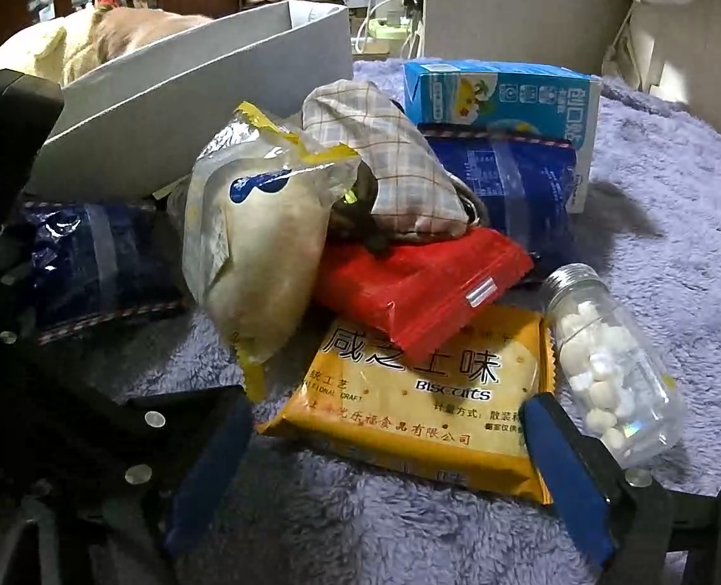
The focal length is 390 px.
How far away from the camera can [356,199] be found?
0.150 metres

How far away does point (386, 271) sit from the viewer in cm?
13.5

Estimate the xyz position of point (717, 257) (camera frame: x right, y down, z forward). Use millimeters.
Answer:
(228, -23, 172)

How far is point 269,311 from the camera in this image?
0.137 meters

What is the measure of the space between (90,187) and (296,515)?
7.32 inches

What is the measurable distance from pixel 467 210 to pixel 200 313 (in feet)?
0.427

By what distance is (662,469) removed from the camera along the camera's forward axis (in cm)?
10.0

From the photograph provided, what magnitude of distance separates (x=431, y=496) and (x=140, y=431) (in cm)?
8.9

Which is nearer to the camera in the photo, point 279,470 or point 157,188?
point 279,470

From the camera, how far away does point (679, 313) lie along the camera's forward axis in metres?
0.148

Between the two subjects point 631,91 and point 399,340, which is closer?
point 399,340

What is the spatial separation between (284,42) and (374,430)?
0.711ft

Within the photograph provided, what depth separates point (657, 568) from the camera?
0.038 meters

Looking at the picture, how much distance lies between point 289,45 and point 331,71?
2.06 inches

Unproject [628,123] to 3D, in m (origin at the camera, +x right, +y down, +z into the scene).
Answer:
(0.274, -0.177, 0.308)

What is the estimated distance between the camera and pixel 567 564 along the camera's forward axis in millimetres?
85

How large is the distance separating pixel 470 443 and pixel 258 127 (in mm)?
148

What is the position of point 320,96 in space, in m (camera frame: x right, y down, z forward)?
(-0.019, -0.088, 0.160)

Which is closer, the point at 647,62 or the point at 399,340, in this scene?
the point at 399,340

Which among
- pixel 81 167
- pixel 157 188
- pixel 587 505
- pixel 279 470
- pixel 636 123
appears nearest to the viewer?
pixel 587 505

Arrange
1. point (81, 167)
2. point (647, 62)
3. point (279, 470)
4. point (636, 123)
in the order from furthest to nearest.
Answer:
point (647, 62)
point (636, 123)
point (81, 167)
point (279, 470)

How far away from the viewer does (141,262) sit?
0.161m

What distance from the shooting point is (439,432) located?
0.108 meters
